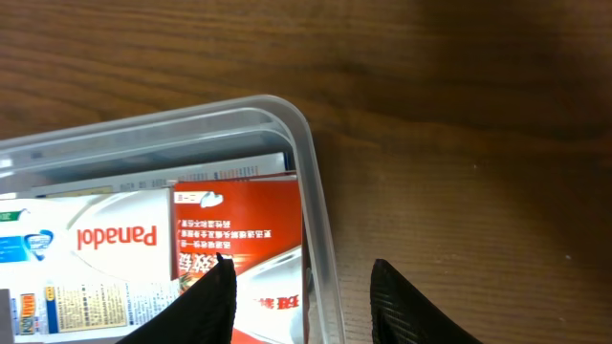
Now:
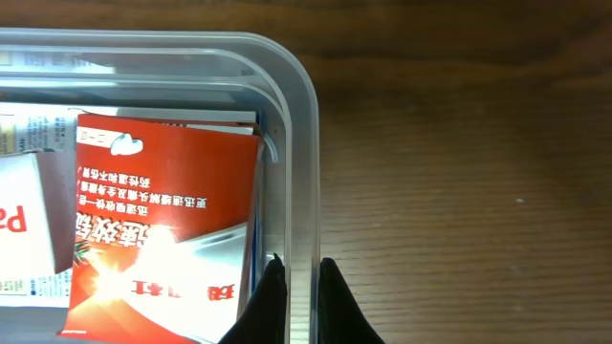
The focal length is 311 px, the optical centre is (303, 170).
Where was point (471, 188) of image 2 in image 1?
[523, 241]
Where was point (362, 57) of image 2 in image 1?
[437, 124]
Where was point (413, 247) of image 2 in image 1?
[468, 286]
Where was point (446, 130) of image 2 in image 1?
[502, 189]
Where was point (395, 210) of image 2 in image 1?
[454, 251]
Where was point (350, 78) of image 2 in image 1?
[426, 139]
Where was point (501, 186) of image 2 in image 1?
[550, 243]
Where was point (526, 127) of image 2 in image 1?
[574, 195]
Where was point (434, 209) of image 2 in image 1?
[489, 255]
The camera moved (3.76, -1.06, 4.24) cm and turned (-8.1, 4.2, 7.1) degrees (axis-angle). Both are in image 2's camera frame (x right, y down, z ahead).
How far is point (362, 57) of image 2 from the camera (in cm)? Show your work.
In image 1: (437, 124)
Lens distortion: small
With the camera's turn undone = (437, 124) rotated by (8.1, -4.2, -7.1) degrees = (405, 65)
Shift in x = 405 - 362 = 43 px
Pixels from centre = 405 - 303 = 102 px
Depth = (focal length * move right - pixels from centre * move ahead) / shift = (311 * 3.76 - 102 * 4.24) / 43 = (1169.36 - 432.48) / 43 = 736.88 / 43 = 17.1 cm
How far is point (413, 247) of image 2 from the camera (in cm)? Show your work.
In image 1: (468, 286)
Lens distortion: small
With the camera's turn undone = (468, 286) rotated by (8.1, -4.2, -7.1) degrees = (444, 217)
Shift in x = 444 - 413 = 31 px
Pixels from centre = 444 - 303 = 141 px
Depth = (focal length * move right - pixels from centre * move ahead) / shift = (311 * 3.76 - 141 * 4.24) / 31 = (1169.36 - 597.84) / 31 = 571.52 / 31 = 18.4 cm
